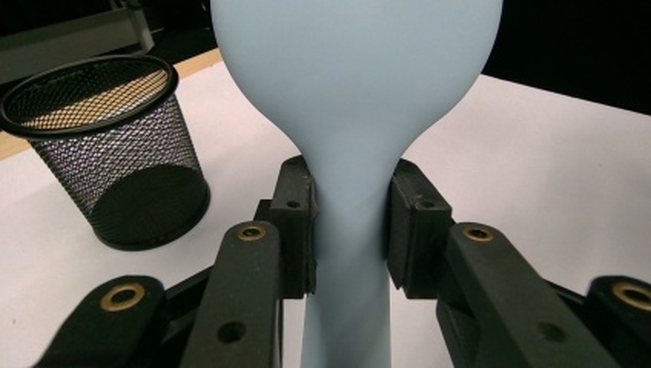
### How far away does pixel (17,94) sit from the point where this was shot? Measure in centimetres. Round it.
Roughly 18 cm.

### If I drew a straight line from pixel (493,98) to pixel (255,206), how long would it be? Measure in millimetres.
Roughly 288 mm.

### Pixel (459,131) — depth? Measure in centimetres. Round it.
Roughly 32 cm.

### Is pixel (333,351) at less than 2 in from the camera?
No.

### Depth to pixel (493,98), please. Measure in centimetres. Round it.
Roughly 37 cm.

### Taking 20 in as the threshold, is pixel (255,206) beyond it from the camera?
No.

